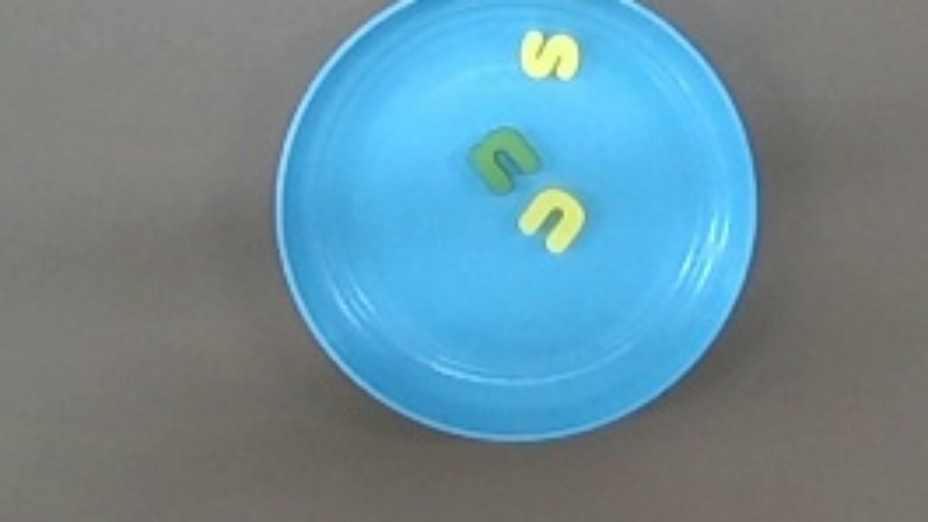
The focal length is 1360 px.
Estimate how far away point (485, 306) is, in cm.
58.4
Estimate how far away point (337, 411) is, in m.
0.598
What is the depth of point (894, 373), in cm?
60.1
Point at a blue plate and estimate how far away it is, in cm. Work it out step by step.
Position in the image: (520, 173)
Edge pixels: (278, 206), (754, 206)
Apparent size = 754 − 278 = 476 px
Real size ≈ 19.6 cm
Distance = focal length × real size ÷ apparent size = 1360 × 19.6 ÷ 476 = 56.0 cm
